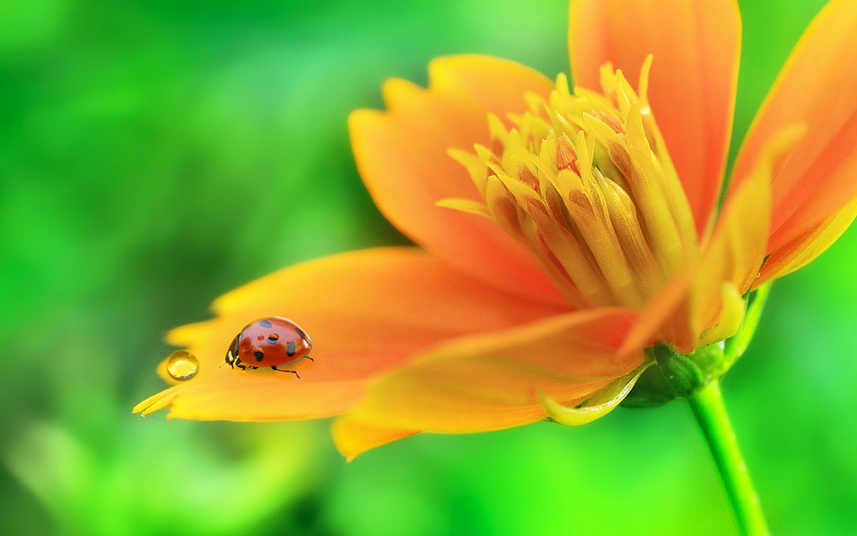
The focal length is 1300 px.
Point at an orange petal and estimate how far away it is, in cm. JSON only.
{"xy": [339, 327], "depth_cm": 9.5}
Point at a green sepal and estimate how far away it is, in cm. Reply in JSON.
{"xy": [696, 363], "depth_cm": 8.2}
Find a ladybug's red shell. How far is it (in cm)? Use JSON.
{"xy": [269, 343], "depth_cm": 8.5}
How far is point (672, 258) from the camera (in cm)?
8.8
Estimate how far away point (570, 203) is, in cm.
8.8
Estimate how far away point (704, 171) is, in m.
0.096
